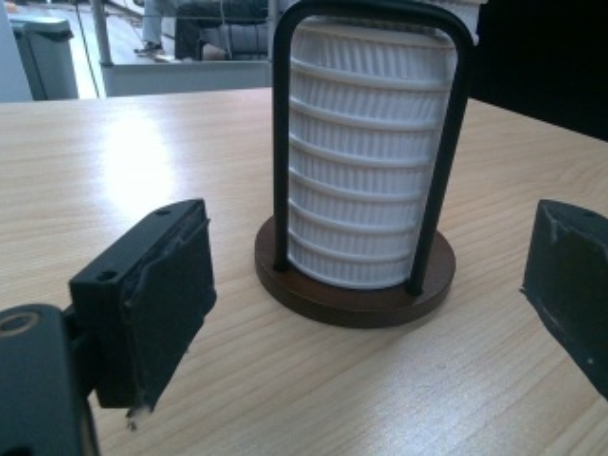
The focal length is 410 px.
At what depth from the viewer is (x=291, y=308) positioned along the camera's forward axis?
0.192 m

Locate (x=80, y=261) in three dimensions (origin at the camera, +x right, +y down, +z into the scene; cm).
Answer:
(-11.2, 1.7, 22.0)

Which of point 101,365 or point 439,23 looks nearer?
point 101,365

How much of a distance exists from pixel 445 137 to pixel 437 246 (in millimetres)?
90

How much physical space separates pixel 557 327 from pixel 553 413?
0.277ft

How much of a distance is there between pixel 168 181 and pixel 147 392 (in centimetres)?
24.4

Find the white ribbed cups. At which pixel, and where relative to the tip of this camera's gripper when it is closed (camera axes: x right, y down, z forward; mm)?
[365, 160], offset (3, -28, 47)

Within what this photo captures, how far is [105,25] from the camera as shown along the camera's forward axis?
1.598 meters

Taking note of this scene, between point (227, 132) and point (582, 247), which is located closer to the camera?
point (582, 247)

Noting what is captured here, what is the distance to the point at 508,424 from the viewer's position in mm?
143

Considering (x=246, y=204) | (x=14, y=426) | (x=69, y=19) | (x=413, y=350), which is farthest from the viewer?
(x=69, y=19)

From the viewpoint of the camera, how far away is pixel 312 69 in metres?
0.151

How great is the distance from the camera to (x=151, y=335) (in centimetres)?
7.9

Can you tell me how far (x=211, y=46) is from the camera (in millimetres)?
2110

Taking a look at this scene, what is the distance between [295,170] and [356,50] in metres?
0.056

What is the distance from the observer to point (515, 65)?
26.51 inches

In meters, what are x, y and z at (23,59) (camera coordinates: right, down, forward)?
(-1.290, -0.780, 2.034)

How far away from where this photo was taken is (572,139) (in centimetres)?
45.3
